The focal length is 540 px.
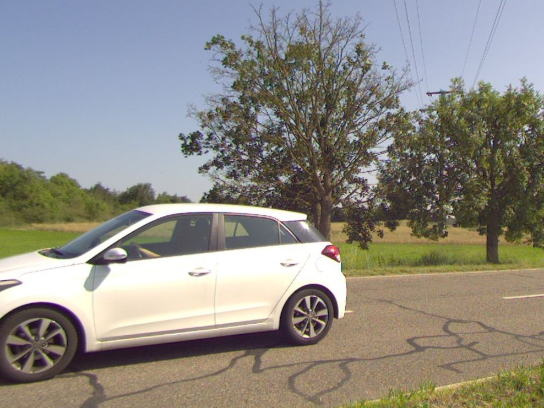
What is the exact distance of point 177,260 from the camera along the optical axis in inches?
212

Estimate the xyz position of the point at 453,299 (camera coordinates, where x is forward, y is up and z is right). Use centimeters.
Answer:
(827, -147, 287)

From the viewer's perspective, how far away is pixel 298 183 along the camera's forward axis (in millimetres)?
15691

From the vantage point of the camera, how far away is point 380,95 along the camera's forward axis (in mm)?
13591

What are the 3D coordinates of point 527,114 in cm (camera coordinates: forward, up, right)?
(1542, 262, 769)

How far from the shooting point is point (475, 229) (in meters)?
15.6

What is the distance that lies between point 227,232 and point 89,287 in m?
2.28

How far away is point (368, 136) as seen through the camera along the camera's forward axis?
13890 mm

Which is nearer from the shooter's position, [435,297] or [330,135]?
[435,297]

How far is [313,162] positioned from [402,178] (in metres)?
2.97

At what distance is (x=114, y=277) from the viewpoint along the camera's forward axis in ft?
16.8

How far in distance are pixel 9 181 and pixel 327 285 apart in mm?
84326

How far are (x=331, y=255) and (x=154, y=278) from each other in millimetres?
1908

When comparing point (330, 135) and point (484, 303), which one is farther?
point (330, 135)

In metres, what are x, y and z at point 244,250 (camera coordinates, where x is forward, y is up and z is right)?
(5.68, -0.46, -0.26)

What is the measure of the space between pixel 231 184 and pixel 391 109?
537cm

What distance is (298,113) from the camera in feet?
49.2

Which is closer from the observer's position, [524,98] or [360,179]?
[524,98]

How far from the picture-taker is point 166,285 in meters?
5.27

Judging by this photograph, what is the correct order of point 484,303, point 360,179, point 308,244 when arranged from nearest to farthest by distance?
point 308,244 < point 484,303 < point 360,179

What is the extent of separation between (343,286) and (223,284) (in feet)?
4.51

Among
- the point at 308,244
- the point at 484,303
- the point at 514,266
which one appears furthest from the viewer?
the point at 514,266

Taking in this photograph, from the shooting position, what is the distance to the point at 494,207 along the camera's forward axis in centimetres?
1805
